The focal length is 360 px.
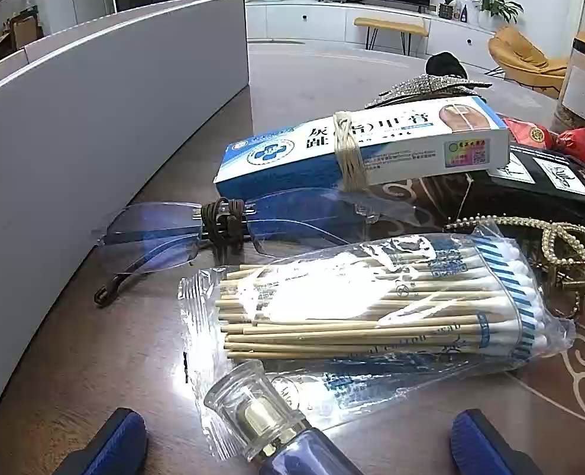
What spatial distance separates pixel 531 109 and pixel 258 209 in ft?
1.414

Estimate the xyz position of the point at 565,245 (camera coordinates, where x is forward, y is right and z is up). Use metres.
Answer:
(0.141, 0.132, 0.003)

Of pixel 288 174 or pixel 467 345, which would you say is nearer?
pixel 467 345

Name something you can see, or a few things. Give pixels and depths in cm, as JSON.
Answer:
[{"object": "blue-white medicine box", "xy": [364, 148], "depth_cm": 16.2}, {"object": "grey partition", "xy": [28, 152], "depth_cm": 12.0}]

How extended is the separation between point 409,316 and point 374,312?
0.012 meters

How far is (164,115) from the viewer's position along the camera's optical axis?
0.225m

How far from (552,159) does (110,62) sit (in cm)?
26.5

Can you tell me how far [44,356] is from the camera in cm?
12.8

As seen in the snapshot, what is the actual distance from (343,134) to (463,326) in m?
0.105

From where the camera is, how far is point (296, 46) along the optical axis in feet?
1.726

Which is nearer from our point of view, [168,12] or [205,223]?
[205,223]

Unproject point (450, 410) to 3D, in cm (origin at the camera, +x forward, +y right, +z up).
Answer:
(11.1, 5.8, -6.0)

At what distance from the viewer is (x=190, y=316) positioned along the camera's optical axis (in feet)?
0.424

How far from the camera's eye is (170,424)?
10.9 centimetres

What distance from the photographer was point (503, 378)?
0.119 meters

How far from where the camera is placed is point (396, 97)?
23.1 cm

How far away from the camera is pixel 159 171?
234mm

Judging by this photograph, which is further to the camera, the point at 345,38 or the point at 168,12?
the point at 345,38
